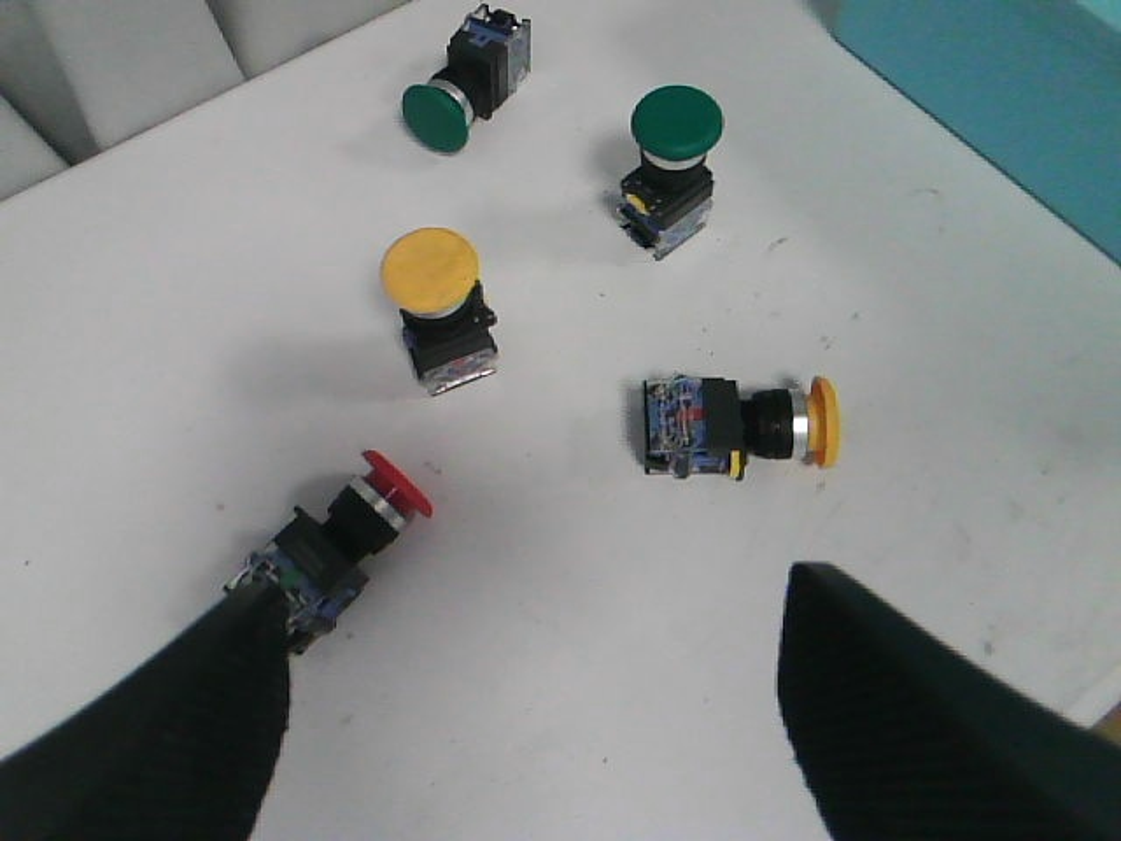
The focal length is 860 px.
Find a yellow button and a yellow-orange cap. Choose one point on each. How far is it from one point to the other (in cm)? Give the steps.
Yellow button: pixel (430, 270), depth ≈ 32.5 cm
Yellow-orange cap: pixel (824, 407), depth ≈ 34.2 cm
Gap across the image ≈ 16.3 cm
Depth gap = 34.2 - 32.5 = 1.7 cm
Distance = √(gap across the image² + depth gap²) = √(16.3² + 1.7²) = 16.4 cm
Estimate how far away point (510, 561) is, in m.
0.351
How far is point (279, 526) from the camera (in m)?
0.360
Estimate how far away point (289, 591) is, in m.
0.318
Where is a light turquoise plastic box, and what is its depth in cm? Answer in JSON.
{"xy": [1018, 74], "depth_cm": 38.6}
